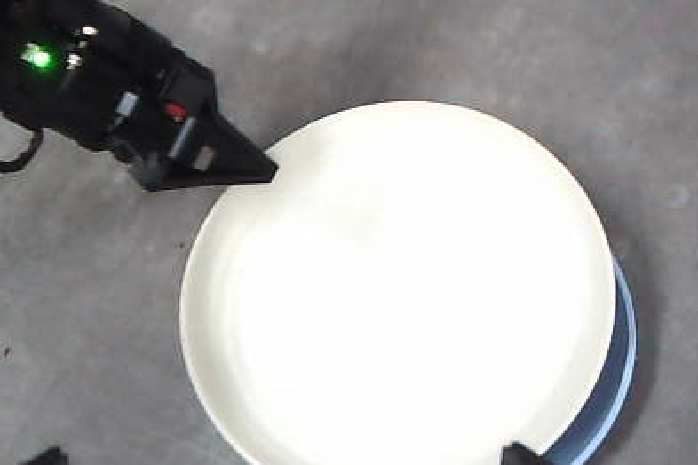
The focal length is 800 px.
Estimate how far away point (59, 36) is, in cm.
33.1
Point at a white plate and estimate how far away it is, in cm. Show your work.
Position in the image: (398, 304)
Edge pixels: (182, 307), (613, 307)
Size in pixels = 613 − 182 = 431 px
Actual size ≈ 20.6 cm
Distance from the camera = focal length × actual size / size in pixels = 800 × 20.6 / 431 = 38.2 cm
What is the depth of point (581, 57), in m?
0.481
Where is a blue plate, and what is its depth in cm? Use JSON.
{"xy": [576, 446], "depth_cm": 34.2}
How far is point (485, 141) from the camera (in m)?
0.407
